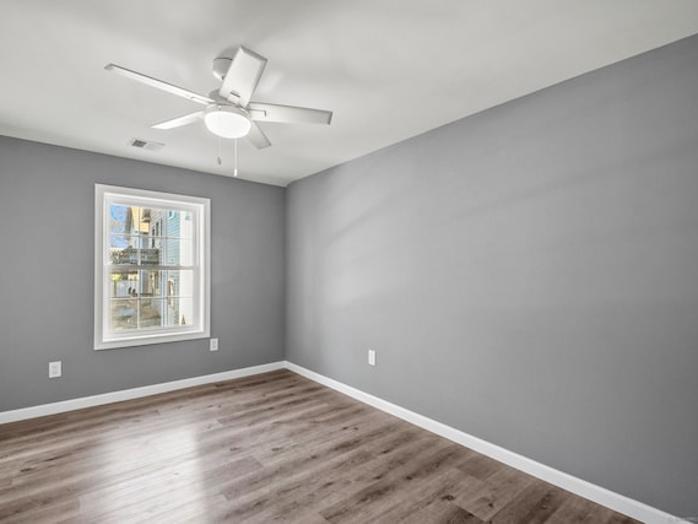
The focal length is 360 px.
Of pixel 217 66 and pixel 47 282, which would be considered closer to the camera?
pixel 217 66

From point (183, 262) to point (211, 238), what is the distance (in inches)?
15.8

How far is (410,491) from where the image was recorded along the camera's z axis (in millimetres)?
2115

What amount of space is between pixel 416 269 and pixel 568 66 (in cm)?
166

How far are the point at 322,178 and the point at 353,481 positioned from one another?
9.87ft

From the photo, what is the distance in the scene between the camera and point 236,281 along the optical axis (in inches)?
168

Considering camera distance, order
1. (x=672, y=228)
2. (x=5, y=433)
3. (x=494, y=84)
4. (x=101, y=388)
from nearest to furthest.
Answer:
(x=672, y=228)
(x=494, y=84)
(x=5, y=433)
(x=101, y=388)

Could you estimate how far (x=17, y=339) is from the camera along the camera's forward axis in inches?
117

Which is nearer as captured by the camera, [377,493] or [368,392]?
[377,493]

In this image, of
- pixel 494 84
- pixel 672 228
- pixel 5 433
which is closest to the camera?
pixel 672 228

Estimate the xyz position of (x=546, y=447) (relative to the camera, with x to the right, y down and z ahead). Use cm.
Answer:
(121, 113, 225)

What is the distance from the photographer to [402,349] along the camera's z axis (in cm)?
316

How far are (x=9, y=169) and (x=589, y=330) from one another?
175 inches

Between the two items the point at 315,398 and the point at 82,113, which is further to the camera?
the point at 315,398

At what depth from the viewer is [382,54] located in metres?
1.96

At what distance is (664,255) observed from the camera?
6.13ft

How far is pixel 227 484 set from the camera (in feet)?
7.04

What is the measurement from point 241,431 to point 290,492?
3.00 feet

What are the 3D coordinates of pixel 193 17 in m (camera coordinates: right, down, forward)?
(-0.71, -1.11, 1.63)

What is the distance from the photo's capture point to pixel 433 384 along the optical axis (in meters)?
2.91

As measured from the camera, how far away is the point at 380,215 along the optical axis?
339 cm

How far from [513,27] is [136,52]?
6.24 ft

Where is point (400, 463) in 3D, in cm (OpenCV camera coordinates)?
(34, 134, 242)
